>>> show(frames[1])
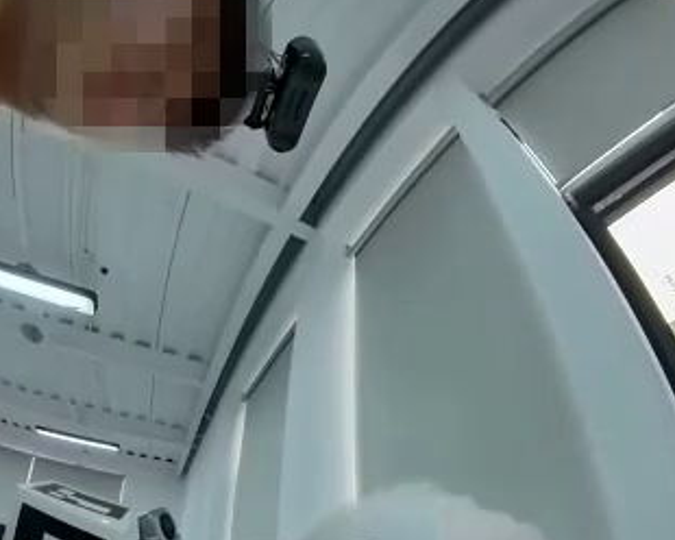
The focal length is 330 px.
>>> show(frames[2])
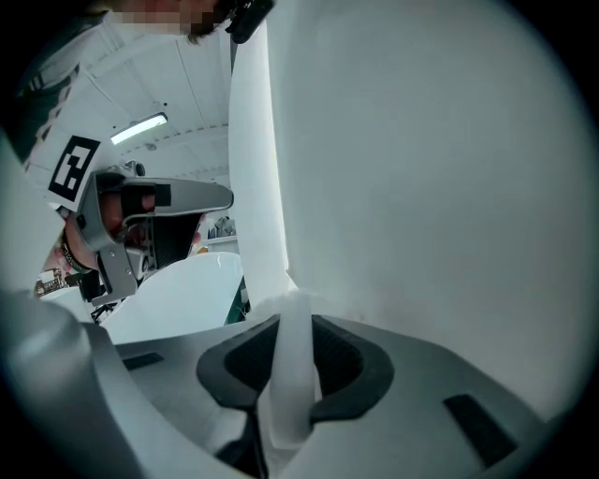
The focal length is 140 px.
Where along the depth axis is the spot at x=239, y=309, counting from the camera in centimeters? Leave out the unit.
54.9
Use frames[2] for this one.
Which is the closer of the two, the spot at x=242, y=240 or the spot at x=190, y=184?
spot at x=190, y=184
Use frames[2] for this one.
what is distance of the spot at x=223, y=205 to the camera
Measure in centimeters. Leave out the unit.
13.1
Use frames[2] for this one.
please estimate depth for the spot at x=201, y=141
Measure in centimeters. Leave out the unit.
181.5
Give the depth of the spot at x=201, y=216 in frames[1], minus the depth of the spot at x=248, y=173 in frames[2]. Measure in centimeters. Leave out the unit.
135.0
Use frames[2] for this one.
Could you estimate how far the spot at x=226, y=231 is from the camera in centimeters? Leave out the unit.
128.8
